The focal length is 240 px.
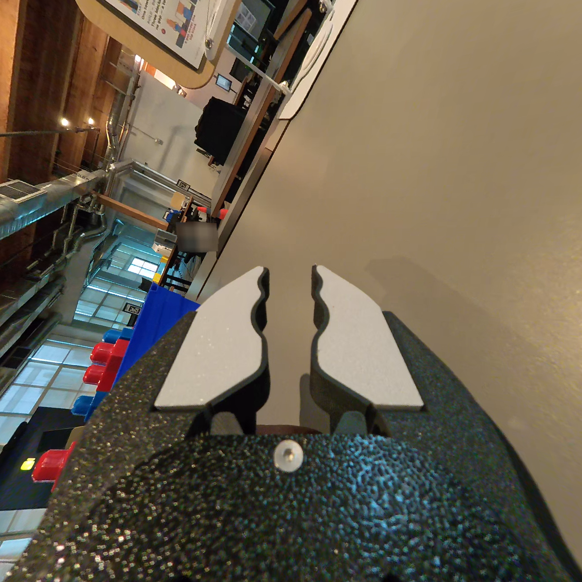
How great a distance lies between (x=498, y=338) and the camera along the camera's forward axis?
0.087 meters

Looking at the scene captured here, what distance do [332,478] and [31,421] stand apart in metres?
6.999

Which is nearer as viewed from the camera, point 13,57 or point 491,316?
point 491,316

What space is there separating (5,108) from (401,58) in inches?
201.65

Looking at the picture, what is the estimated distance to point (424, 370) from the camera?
2.89 inches

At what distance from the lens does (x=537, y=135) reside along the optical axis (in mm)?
99

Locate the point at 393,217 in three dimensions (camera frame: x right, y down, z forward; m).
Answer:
(0.063, -0.045, 0.150)

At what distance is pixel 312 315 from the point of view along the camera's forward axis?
0.184 m

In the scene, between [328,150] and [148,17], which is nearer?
[328,150]

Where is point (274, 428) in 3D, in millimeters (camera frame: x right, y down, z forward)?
(-11, 95, 170)

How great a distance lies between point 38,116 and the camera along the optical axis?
3.865 meters

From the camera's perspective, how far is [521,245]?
9.1cm

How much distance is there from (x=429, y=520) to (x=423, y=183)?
0.150 metres

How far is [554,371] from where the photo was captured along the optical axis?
0.241 ft

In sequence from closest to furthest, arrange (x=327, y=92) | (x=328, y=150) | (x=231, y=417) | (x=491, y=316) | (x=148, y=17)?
(x=231, y=417)
(x=491, y=316)
(x=328, y=150)
(x=327, y=92)
(x=148, y=17)

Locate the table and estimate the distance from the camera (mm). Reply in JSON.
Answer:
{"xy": [425, 188], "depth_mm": 137}

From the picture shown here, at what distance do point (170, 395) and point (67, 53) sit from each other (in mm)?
6264

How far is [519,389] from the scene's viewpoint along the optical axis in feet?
0.257
